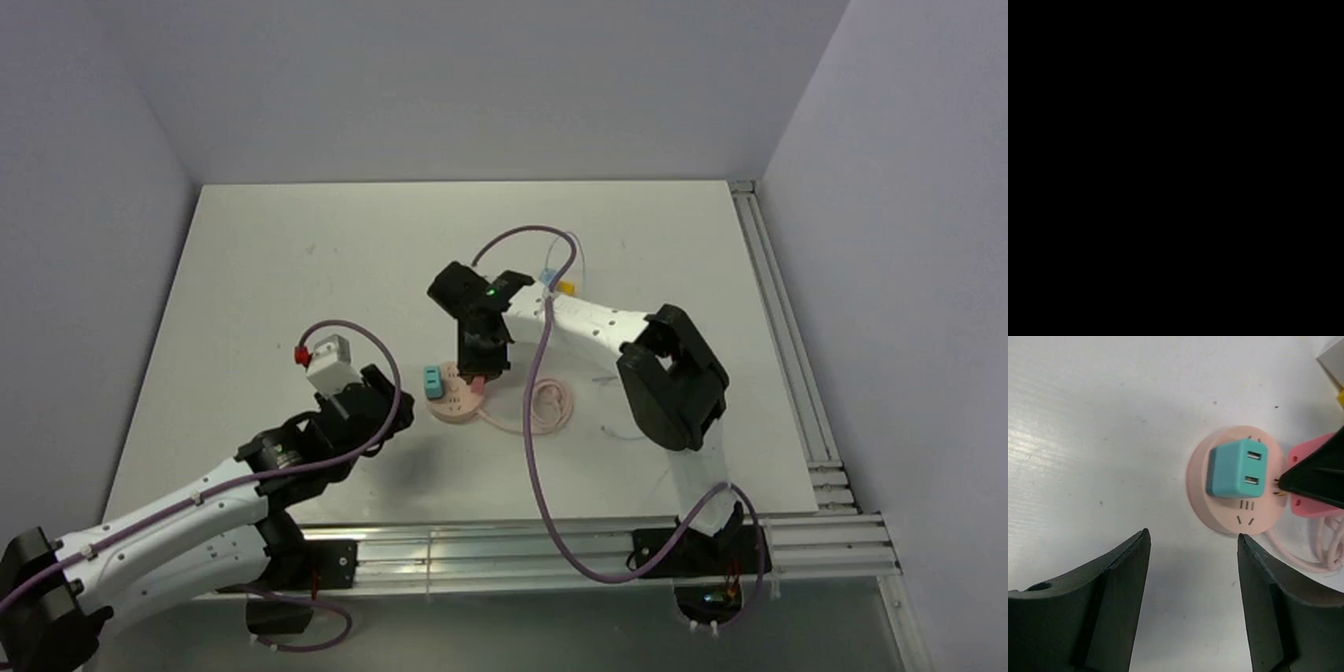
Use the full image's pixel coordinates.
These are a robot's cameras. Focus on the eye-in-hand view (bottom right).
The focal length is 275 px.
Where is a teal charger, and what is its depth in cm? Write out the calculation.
Location: (1235, 468)
Edges: (1234, 498), (1239, 439)
Apparent size = √((1239 - 1234)² + (498 - 439)²) = 59 px
Actual size ≈ 4.2 cm
Depth = focal length × actual size / apparent size = 275 × 4.2 / 59 = 19.6 cm
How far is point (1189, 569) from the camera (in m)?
0.25
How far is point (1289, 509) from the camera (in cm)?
31.3
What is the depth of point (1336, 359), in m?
0.32
